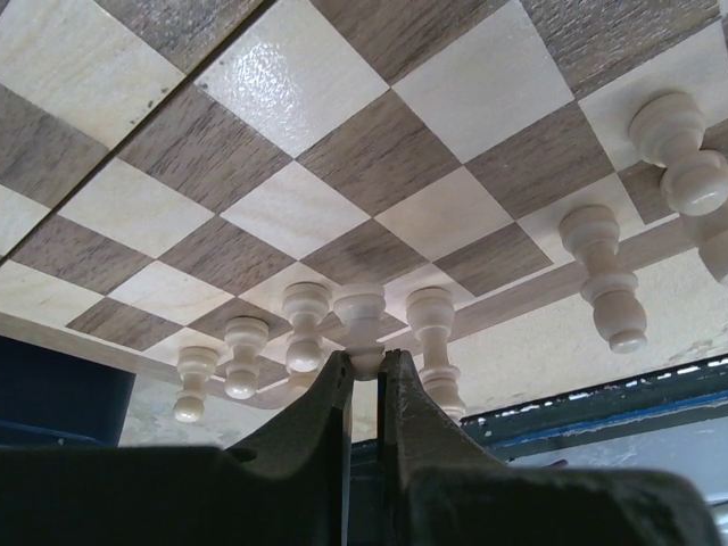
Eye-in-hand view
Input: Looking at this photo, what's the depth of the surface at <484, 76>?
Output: 0.103 metres
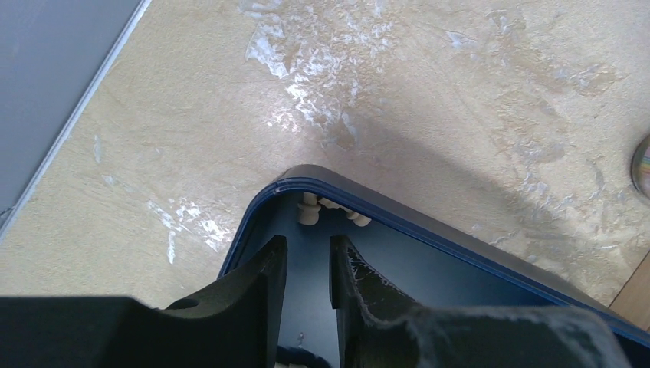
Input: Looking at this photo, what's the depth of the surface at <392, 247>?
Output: 0.174 metres
